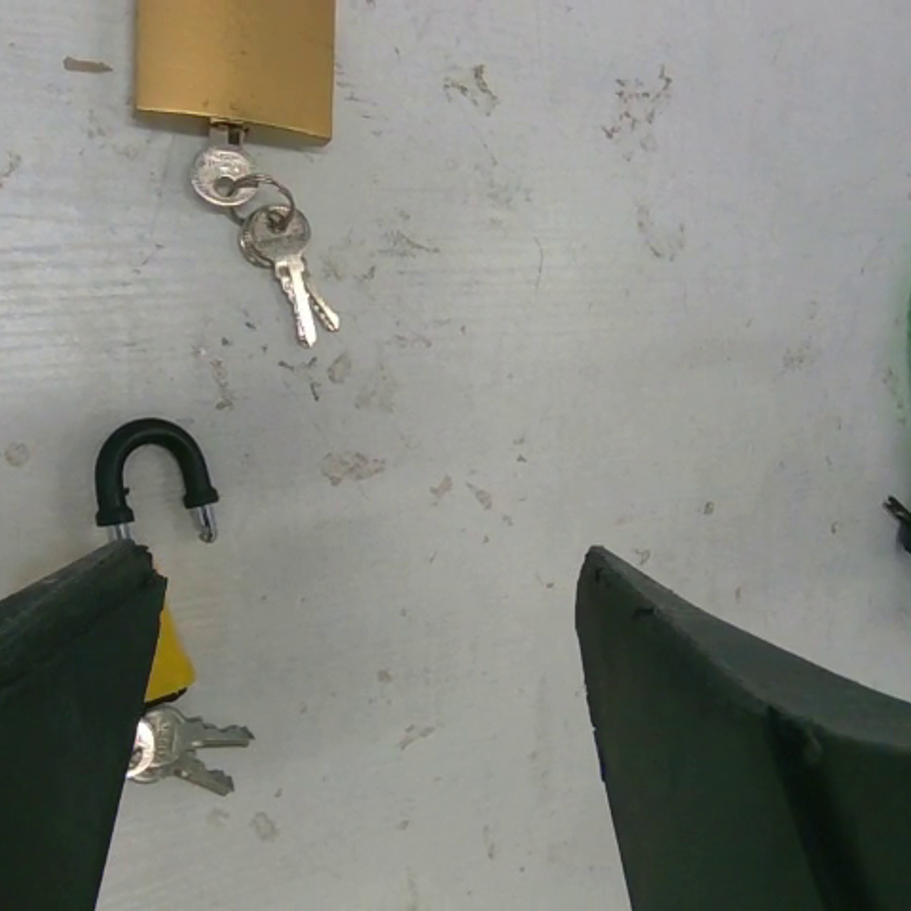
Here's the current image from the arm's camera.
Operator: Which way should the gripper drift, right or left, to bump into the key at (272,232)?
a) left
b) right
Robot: a)
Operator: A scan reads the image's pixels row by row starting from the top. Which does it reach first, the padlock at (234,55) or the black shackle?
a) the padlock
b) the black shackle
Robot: a)
